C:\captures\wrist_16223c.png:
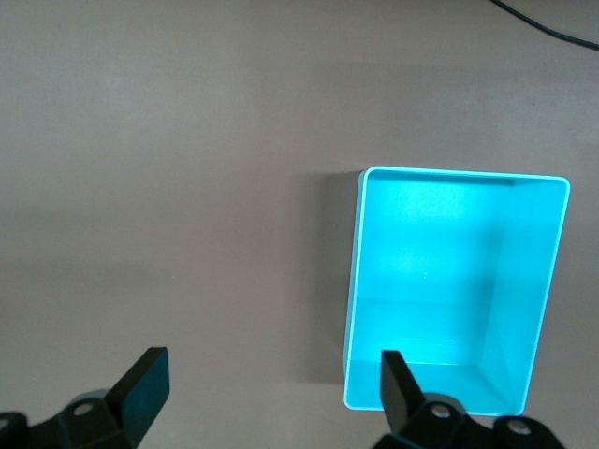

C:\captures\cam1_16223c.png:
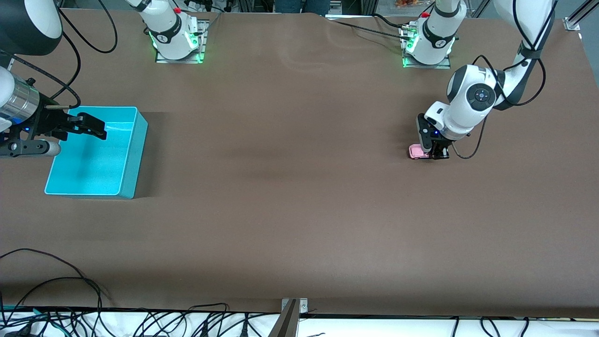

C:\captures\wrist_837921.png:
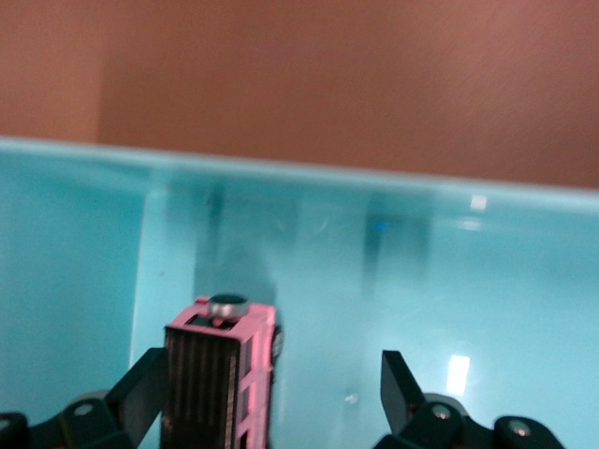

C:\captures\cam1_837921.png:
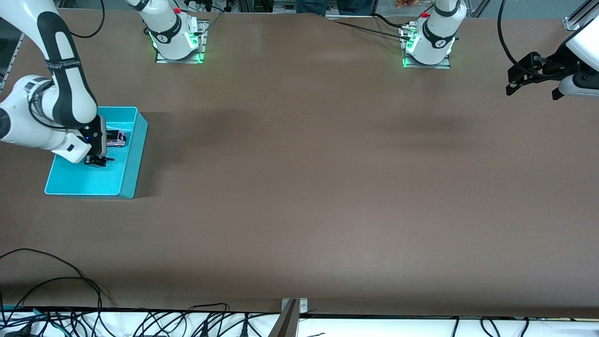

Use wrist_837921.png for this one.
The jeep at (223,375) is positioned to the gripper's left.
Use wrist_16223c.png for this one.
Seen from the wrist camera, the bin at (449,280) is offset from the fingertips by 22.7 cm right.
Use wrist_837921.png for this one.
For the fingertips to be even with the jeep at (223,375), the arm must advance 1.3 cm.
